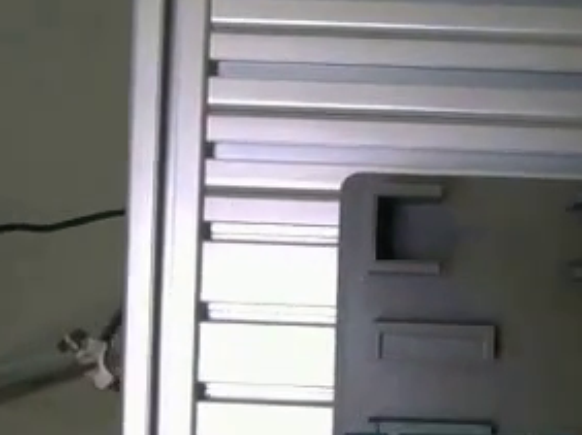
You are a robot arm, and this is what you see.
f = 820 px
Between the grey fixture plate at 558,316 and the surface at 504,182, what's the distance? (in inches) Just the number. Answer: 2.7
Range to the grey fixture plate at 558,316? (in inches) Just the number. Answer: 14.8
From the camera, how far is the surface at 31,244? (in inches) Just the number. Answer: 51.7
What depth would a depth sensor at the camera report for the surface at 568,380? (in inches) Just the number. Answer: 14.7
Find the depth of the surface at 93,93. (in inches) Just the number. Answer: 52.0
